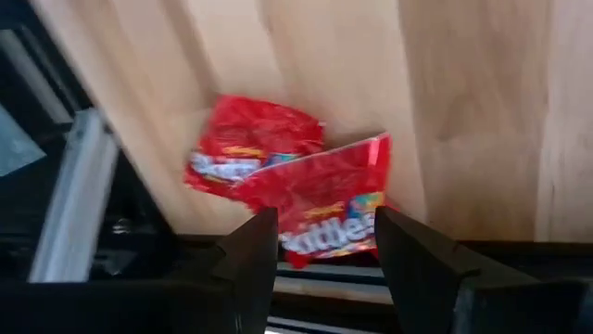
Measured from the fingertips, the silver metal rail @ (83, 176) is 166 mm away.
